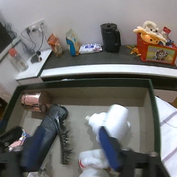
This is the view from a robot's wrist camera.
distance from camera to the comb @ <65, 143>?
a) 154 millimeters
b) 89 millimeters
a
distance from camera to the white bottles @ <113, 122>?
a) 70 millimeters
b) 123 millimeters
b
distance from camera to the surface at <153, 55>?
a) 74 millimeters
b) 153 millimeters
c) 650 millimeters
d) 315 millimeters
c
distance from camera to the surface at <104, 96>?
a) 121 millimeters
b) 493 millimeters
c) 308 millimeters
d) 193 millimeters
d
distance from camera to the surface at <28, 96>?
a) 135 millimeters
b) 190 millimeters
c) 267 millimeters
b
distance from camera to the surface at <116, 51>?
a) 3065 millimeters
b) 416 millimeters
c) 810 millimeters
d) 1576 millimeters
c
